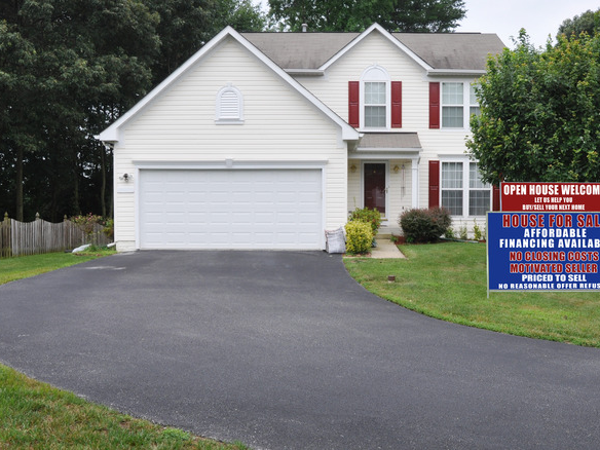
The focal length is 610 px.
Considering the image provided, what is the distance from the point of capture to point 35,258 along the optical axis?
17.3 meters

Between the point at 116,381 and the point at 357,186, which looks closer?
the point at 116,381

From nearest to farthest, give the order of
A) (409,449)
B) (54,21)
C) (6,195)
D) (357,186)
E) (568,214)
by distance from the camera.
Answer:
(409,449) → (568,214) → (357,186) → (54,21) → (6,195)

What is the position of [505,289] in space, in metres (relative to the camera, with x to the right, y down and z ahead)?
(3.46, 1.08, 10.20)

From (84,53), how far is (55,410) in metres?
22.6

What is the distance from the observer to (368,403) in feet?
17.3

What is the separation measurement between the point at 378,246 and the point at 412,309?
29.3 ft

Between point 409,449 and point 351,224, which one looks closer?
point 409,449

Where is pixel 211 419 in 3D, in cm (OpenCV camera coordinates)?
(-70, 154, 483)

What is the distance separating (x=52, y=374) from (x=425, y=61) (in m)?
18.7

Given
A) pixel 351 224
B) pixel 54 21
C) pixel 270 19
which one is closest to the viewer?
pixel 351 224

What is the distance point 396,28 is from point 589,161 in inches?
1266

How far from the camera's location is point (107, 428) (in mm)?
4541

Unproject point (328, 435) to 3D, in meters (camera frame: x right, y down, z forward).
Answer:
(0.21, 1.58, 4.58)

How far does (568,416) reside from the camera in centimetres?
507

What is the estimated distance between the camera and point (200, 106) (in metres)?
17.4

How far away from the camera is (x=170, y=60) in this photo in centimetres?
3289

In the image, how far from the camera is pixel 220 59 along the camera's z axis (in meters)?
17.3

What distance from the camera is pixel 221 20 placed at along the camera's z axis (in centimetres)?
3534

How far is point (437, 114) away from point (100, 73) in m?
13.2

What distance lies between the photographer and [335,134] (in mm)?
17306

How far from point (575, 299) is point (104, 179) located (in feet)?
86.9
